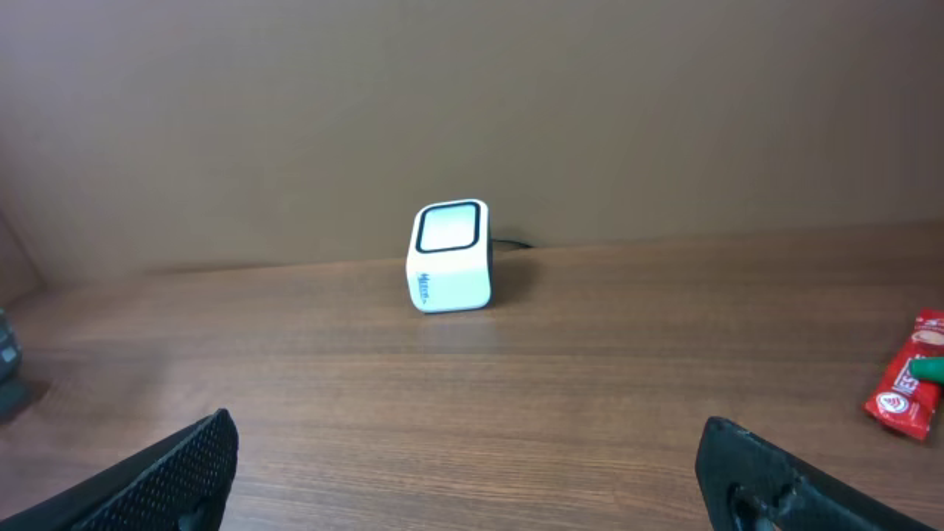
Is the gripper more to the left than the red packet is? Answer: Yes.
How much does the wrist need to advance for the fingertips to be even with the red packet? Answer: Around 17.0cm.
